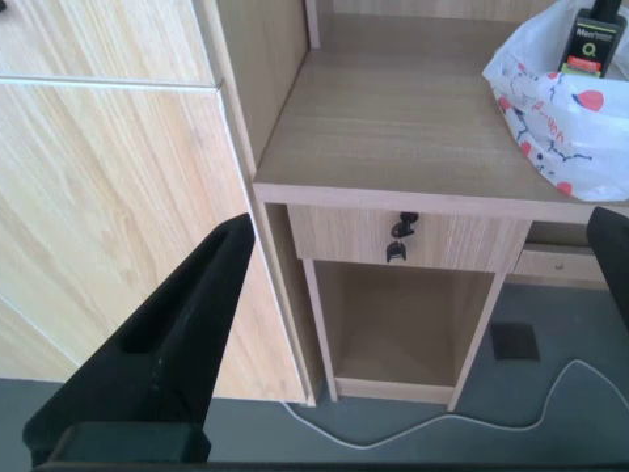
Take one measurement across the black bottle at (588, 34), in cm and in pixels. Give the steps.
True size ≈ 6.1 cm
Edges: (571, 28), (616, 46)
Apparent size = √((616 - 571)² + (46 - 28)²) = 48 px
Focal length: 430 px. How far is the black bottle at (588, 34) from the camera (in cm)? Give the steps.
Distance from the camera = focal length × true size / apparent size = 430 × 6.1 / 48 = 54.6 cm
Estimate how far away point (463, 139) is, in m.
0.534
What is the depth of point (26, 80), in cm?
40.4
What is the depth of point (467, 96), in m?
0.596
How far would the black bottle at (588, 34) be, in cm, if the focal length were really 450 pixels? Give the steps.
Distance from the camera = focal length × true size / apparent size = 450 × 6.1 / 48 = 57.2 cm
